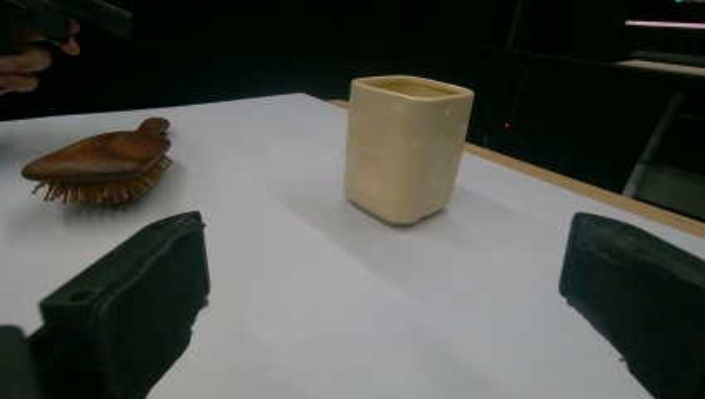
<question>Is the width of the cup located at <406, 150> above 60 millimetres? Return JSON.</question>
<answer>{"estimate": true}</answer>
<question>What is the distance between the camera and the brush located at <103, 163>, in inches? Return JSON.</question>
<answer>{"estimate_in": 11}</answer>
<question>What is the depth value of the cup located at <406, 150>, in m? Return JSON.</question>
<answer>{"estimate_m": 0.27}</answer>
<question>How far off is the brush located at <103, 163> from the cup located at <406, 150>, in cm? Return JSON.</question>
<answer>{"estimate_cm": 23}</answer>
